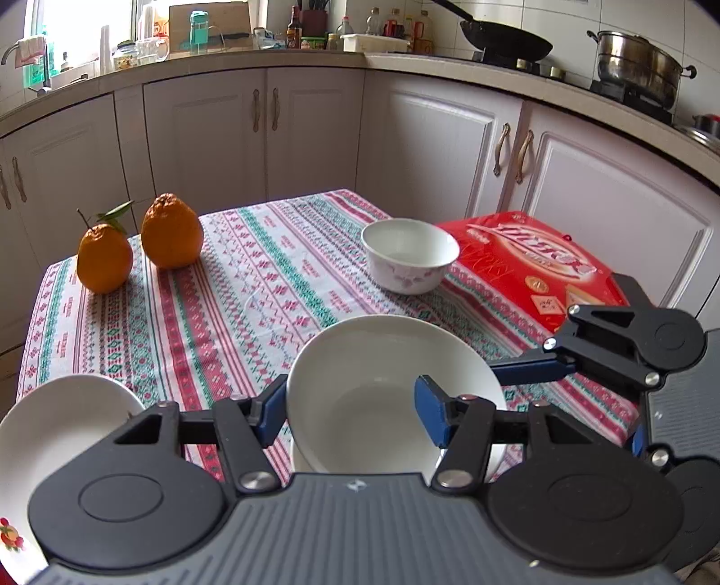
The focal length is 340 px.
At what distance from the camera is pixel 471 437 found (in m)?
0.078

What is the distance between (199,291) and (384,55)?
946 mm

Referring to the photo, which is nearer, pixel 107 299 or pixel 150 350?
pixel 150 350

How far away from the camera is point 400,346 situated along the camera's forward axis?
187 mm

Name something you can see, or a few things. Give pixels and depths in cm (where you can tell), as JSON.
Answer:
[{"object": "white plate", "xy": [59, 432]}, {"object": "red printed cardboard box", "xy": [540, 266], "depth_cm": 48.3}, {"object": "small rounded cup-like bowl", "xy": [410, 254]}]

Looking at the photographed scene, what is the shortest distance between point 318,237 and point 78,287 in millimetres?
349

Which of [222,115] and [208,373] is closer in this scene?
[208,373]

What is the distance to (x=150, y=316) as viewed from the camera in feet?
1.017

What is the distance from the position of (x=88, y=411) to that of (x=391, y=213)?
1130 millimetres

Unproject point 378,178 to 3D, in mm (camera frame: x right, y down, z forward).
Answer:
(81, -456, 1177)

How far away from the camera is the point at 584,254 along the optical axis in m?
0.545

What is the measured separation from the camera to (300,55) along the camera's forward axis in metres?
0.812

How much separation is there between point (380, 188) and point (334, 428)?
1.141 m

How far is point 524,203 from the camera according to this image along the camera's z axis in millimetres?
748

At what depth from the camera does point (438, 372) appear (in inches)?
7.19

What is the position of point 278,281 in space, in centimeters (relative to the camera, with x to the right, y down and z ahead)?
(-8.9, -2.4, 37.8)

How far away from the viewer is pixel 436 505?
0.050 m

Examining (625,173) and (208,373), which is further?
(625,173)
